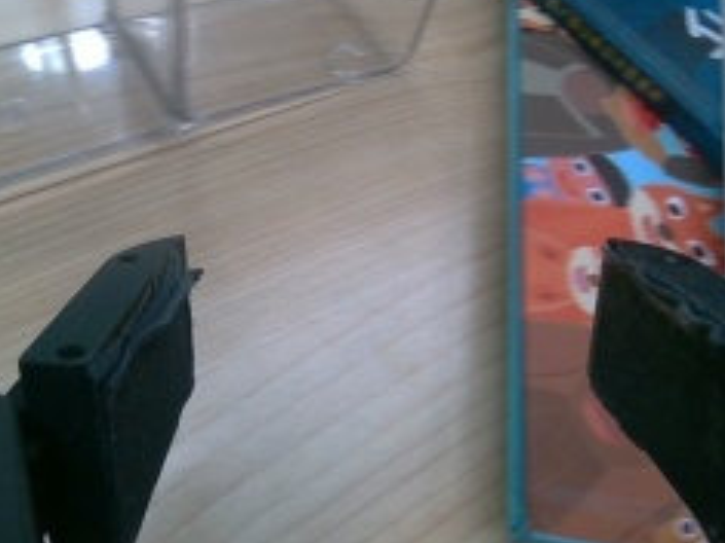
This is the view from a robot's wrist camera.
Question: Given 0.07m, is the point at (7,229) nearer the camera than that?
(a) Yes
(b) No
Answer: (b) No

Question: Distance of the point at (578,248) relative to the point at (7,229)?
(a) 0.14m
(b) 0.09m
(c) 0.22m
Answer: (a) 0.14m

Question: The point at (226,84) closer than 0.08m to the lens?
(a) Yes
(b) No
Answer: (b) No

Question: Say the depth of the point at (72,529).
(a) 0.14m
(b) 0.27m
(c) 0.04m
(d) 0.07m
Answer: (d) 0.07m

Question: For this image, determine the depth of the point at (337,254).
(a) 0.06m
(b) 0.10m
(c) 0.17m
(d) 0.03m
Answer: (c) 0.17m

Question: Depth to the point at (686,269), please.
(a) 0.09m
(b) 0.06m
Answer: (a) 0.09m

